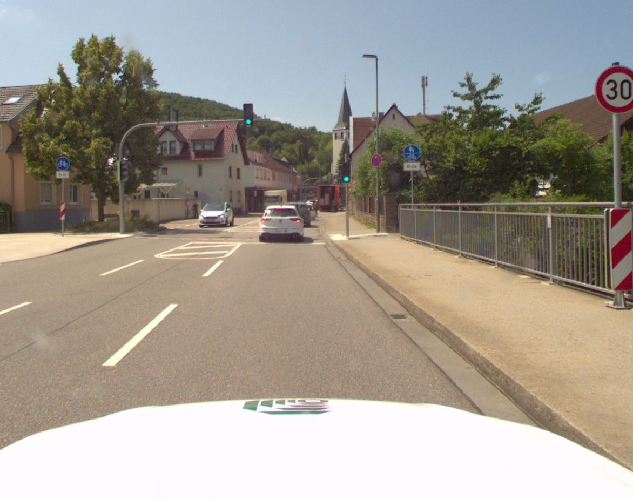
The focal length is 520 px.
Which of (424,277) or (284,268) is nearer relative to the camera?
(424,277)

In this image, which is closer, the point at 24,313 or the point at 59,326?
the point at 59,326

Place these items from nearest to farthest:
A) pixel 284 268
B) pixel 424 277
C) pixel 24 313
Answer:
pixel 24 313, pixel 424 277, pixel 284 268

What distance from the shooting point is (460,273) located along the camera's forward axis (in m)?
10.4

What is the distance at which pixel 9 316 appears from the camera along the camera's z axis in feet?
22.9

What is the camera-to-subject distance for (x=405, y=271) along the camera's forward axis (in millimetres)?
10787

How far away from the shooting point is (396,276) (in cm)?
1006

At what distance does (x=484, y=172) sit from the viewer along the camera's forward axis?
22809mm

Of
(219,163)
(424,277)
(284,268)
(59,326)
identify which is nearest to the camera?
(59,326)

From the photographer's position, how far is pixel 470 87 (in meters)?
24.4

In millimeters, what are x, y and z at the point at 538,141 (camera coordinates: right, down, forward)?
(9663, -4771, 23369)

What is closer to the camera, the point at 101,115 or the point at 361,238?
the point at 361,238

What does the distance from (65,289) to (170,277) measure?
211 cm

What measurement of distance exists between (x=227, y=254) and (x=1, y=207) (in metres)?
21.0

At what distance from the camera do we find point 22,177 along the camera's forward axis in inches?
1187

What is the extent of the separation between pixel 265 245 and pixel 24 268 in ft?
28.5

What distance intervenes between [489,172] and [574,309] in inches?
667

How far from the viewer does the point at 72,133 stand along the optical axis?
26.3 meters

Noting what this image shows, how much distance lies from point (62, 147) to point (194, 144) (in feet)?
109

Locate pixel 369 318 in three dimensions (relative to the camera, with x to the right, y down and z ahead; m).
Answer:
(0.68, 0.89, 7.16)

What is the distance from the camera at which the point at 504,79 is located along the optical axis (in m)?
24.5

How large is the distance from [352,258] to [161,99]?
19.3 m

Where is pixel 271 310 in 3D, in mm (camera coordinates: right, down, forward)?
(-658, 827, 7563)
